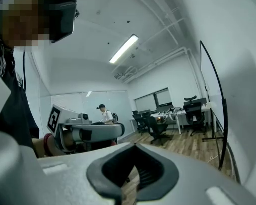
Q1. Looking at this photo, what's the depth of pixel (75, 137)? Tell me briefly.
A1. Pixel (75, 137) is at a depth of 153 millimeters.

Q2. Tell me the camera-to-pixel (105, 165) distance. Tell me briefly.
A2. Pixel (105, 165) lies at roughly 58 millimeters from the camera.

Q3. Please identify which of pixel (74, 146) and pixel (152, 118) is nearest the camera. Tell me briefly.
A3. For pixel (74, 146) versus pixel (152, 118), closer to the camera is pixel (74, 146).

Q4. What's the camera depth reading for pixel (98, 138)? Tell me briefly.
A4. The distance between the lens and pixel (98, 138) is 147 millimeters.

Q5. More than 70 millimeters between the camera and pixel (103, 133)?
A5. yes

